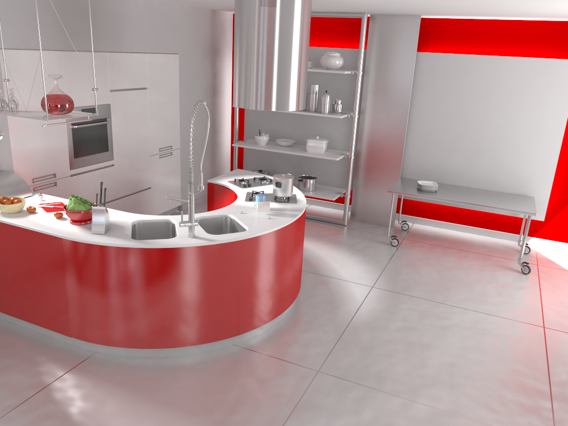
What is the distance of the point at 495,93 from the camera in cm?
560

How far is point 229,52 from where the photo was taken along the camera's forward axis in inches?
278

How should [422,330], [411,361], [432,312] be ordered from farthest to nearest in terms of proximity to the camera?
1. [432,312]
2. [422,330]
3. [411,361]

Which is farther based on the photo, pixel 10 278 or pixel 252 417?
pixel 10 278

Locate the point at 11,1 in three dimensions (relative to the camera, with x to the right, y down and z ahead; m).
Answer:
(-2.19, -1.70, 3.95)

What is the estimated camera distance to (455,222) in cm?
647

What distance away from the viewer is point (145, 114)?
5656 mm

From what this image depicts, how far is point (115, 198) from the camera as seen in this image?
5446 mm

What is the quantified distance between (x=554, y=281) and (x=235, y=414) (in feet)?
12.4

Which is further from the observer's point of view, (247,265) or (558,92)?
(558,92)

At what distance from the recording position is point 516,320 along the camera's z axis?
4.29m

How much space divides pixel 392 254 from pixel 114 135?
10.9 ft

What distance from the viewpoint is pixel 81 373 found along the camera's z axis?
3.31 metres

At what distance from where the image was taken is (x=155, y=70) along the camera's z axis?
5.68 m

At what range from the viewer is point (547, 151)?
554 cm

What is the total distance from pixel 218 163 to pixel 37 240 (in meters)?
4.10

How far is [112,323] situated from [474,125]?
179 inches

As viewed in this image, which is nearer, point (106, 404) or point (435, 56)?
point (106, 404)

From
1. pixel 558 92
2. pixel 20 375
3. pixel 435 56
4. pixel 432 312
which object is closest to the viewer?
pixel 20 375

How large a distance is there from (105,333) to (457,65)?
4702 mm

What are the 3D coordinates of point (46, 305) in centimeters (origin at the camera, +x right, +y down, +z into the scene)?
(-172, 67, 357)

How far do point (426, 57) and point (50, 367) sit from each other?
5005 mm

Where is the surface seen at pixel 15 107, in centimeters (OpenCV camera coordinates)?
(-192, -75, 351)
